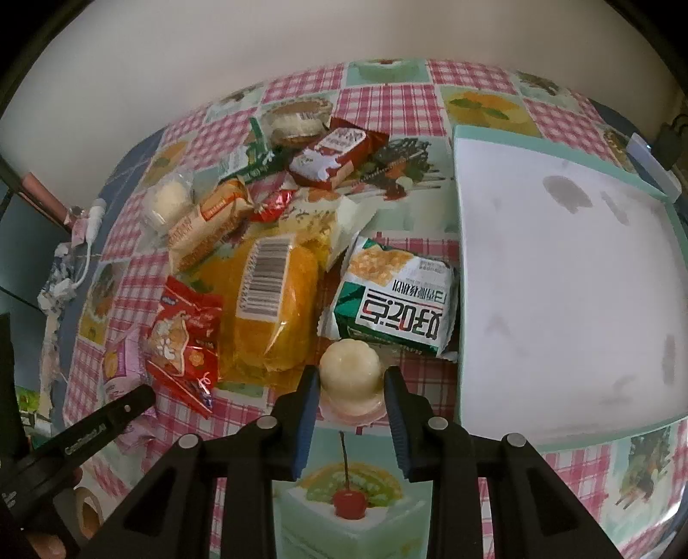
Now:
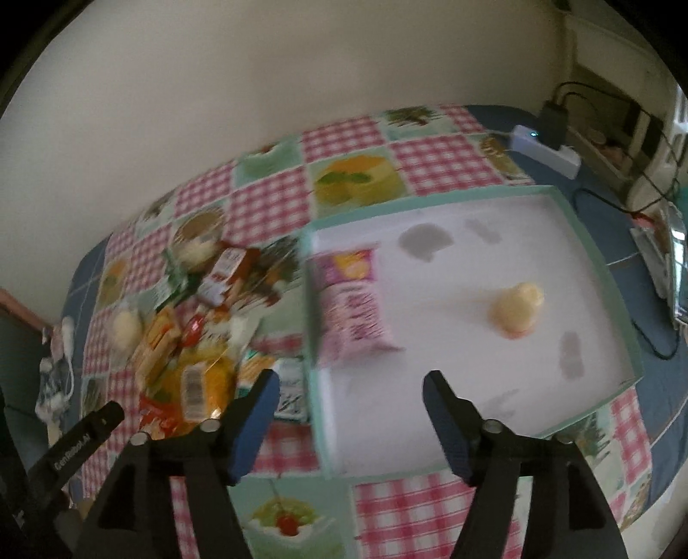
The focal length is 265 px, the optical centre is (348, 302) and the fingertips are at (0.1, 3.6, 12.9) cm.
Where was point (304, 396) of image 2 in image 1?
[451, 313]
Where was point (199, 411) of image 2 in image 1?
[269, 302]
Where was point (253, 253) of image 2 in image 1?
[375, 139]
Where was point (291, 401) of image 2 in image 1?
[426, 319]
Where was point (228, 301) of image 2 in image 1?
[332, 181]
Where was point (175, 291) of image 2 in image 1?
[254, 162]
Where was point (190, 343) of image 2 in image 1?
[266, 218]
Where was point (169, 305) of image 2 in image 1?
[240, 177]
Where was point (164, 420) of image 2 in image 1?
[194, 317]
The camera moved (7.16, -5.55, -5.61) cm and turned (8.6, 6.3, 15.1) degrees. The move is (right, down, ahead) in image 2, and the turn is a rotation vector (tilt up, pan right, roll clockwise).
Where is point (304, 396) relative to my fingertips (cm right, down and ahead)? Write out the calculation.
In image 1: (451, 313)
Lens distortion: small
Without the rotation = (451, 313) rotated by (-8.6, -6.3, -15.1) degrees = (424, 329)
Disparity in x = 424 − 304 = 120 px
Pixels from centre = 424 − 348 = 76 px
Depth = (focal length × move right − pixels from centre × move ahead) ÷ disparity = (265 × 7.16 − 76 × (-5.61)) ÷ 120 = (1897.4 − (-426.36)) ÷ 120 = 2323.76 ÷ 120 = 19.4 cm
Right of the camera ≈ -3.4 cm
Down from the camera ≈ 7.2 cm
From the fingertips = (right, down, depth) − fingertips = (-3.4, 7.2, 19.4) − (0.1, 3.6, 12.9) = (-3.5, 3.6, 6.5) cm
Between the fingers? no
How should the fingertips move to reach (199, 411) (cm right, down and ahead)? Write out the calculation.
In image 1: (269, 302)
Lens distortion: too large to triangulate
Depth by eye ≈ 17.6 cm
Right of the camera ≈ -12.0 cm
Down from the camera ≈ 8.7 cm
From the fingertips = (right, down, depth) − fingertips = (-12.0, 8.7, 17.6) − (0.1, 3.6, 12.9) = (-12.1, 5.1, 4.7) cm
Between the fingers? no
